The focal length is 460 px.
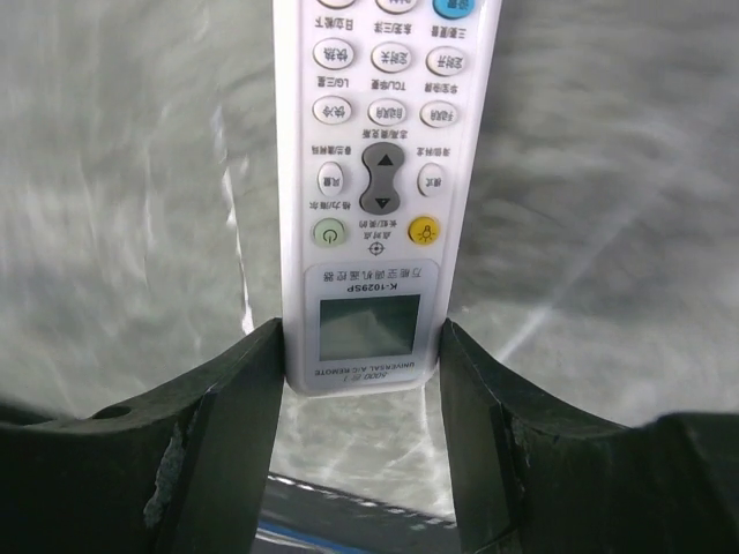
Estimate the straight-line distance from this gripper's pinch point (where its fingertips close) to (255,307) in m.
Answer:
0.070

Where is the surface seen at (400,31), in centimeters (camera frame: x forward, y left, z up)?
(9.7, -0.5, 5.2)

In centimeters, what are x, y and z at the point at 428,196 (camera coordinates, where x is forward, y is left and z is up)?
(11.5, -1.3, 2.0)

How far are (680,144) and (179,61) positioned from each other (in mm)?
153

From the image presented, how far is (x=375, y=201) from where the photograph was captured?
0.369 ft

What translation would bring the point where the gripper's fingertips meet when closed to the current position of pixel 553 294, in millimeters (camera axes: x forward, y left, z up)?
(10, -67, 11)

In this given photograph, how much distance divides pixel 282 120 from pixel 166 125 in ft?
0.268

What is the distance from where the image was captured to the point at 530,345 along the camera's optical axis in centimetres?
17.4

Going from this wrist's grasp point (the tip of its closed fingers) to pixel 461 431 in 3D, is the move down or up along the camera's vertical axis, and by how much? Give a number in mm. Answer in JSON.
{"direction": "down", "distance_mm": 17}

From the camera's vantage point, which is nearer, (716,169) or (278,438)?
(716,169)

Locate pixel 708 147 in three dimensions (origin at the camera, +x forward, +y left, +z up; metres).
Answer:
(0.123, -0.090, 0.035)

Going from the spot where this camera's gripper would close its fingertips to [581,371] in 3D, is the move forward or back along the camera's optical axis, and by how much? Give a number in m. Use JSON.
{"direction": "forward", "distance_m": 0.025}

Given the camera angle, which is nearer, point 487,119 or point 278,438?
point 487,119

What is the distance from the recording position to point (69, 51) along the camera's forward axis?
15.4cm

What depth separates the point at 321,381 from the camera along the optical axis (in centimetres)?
13.4

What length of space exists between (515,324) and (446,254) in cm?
6.2

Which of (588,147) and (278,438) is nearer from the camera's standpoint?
(588,147)

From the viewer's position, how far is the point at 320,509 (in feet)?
0.913

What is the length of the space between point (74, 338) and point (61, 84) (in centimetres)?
14.5

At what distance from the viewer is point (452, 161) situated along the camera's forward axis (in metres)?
0.112

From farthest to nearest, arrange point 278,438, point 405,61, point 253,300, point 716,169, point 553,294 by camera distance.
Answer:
point 278,438
point 253,300
point 553,294
point 716,169
point 405,61

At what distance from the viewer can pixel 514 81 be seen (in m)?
0.126

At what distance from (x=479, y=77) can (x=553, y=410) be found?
0.075 metres

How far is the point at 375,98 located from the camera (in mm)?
101

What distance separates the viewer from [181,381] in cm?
9.4

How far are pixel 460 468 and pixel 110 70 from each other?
0.548ft

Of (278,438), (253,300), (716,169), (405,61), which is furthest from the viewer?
(278,438)
